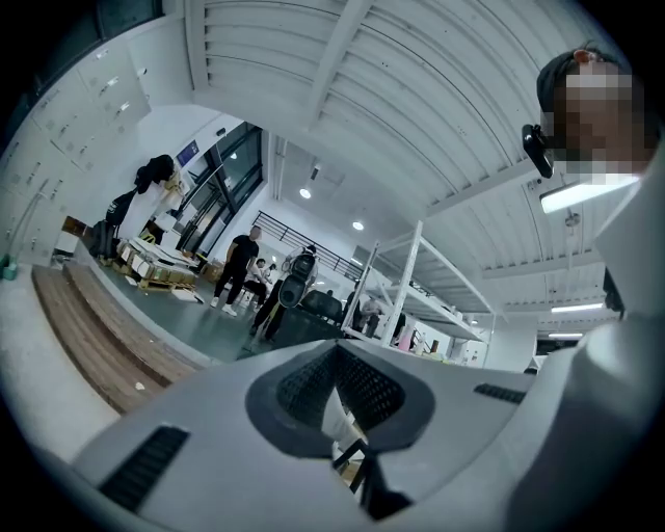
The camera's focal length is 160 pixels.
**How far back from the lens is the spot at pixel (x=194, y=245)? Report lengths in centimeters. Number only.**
368.1

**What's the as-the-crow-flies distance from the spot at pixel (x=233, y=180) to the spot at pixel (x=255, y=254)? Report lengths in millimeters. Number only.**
3212

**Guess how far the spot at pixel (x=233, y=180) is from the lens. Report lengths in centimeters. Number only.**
403.6

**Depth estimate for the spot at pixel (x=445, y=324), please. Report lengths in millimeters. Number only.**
1416

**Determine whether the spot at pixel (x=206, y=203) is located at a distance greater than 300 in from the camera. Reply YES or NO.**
NO

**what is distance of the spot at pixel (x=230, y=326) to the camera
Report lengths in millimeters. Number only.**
1857

